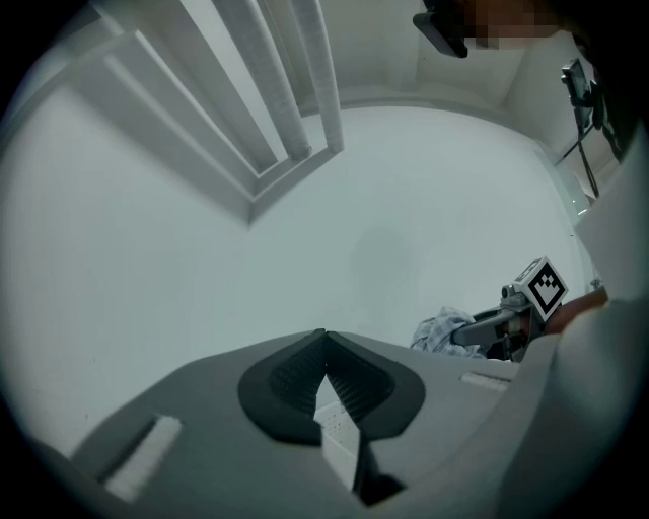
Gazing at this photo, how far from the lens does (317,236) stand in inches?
26.90

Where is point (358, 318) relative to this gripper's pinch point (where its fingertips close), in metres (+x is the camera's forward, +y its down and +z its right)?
(0.451, 0.185, 0.119)

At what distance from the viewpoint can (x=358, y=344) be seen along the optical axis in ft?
0.256

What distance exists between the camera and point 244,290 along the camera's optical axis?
68.8 cm

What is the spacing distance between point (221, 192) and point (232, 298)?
493 millimetres

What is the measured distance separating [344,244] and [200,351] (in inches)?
27.62

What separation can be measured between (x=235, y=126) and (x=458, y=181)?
121.0 centimetres

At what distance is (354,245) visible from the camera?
63.8 cm

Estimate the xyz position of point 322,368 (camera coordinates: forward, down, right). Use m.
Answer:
(0.089, 0.075, -0.002)

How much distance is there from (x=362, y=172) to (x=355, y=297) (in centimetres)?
61.9

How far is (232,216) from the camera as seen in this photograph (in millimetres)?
667

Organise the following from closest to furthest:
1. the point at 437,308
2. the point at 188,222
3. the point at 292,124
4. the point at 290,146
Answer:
the point at 188,222 → the point at 437,308 → the point at 292,124 → the point at 290,146

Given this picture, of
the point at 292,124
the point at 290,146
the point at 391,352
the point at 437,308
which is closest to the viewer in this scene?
the point at 391,352

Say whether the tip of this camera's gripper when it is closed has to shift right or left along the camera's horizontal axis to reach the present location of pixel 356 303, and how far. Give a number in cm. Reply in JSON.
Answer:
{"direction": "right", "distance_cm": 11.3}

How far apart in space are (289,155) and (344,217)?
55.3cm

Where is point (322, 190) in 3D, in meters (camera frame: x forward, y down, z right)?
(0.745, -0.345, -0.013)

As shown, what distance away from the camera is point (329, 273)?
63.0 cm

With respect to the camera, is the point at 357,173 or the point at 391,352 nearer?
the point at 391,352

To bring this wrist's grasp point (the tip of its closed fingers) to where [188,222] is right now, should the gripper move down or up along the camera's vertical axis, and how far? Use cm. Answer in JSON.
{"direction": "up", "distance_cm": 17.8}

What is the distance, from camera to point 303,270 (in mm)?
656

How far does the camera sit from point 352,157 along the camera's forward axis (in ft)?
2.513

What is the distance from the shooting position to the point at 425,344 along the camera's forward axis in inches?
7.43

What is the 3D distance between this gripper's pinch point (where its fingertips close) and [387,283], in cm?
52.2

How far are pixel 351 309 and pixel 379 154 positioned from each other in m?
0.823

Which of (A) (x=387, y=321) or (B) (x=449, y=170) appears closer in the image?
(A) (x=387, y=321)

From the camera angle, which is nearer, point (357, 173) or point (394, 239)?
point (394, 239)

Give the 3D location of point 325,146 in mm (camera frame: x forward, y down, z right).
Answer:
(833, -693, -3)
